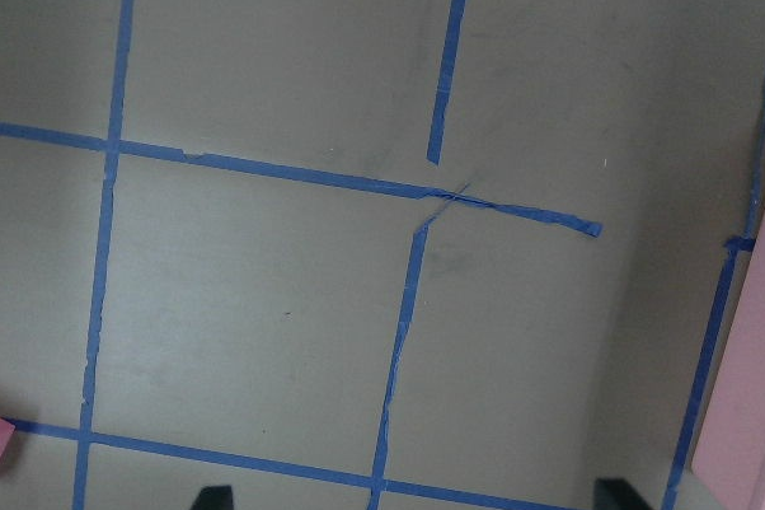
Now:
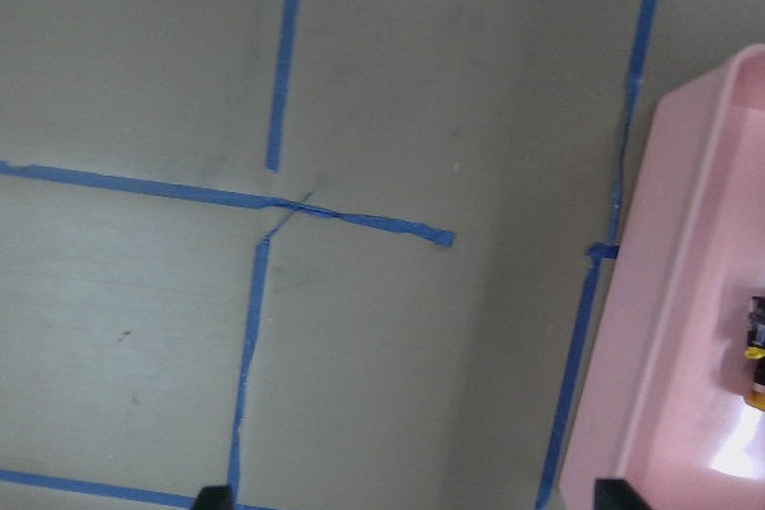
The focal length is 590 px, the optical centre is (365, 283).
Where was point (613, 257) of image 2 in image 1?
[748, 250]
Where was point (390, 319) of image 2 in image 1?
[537, 304]
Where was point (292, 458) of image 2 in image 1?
[437, 435]
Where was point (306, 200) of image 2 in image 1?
[463, 191]
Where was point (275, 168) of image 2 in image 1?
[435, 161]
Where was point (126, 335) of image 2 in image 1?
[287, 315]
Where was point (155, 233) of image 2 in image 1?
[320, 220]
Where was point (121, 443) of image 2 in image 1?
[274, 418]
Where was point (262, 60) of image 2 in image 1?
[429, 62]
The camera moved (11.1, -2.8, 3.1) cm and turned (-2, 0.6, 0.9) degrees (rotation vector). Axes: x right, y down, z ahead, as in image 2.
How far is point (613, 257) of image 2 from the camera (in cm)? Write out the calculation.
In image 1: (748, 250)
Lens distortion: small
With the camera's turn undone = (748, 250) rotated by (2, -0.6, -0.9) degrees = (740, 224)
Shift in x = 740 - 613 = 127 px
Pixels from centre = 740 - 365 = 375 px
Depth = (focal length * move right - pixels from centre * move ahead) / shift = (590 * 11.1 - 375 * 3.1) / 127 = (6549 - 1162.5) / 127 = 5386.5 / 127 = 42.4 cm
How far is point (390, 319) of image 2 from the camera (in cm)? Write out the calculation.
In image 1: (537, 304)
Lens distortion: small
With the camera's turn undone = (537, 304) rotated by (2, -0.6, -0.9) degrees = (530, 281)
Shift in x = 530 - 390 = 140 px
Pixels from centre = 530 - 365 = 165 px
Depth = (focal length * move right - pixels from centre * move ahead) / shift = (590 * 11.1 - 165 * 3.1) / 140 = (6549 - 511.5) / 140 = 6037.5 / 140 = 43.1 cm
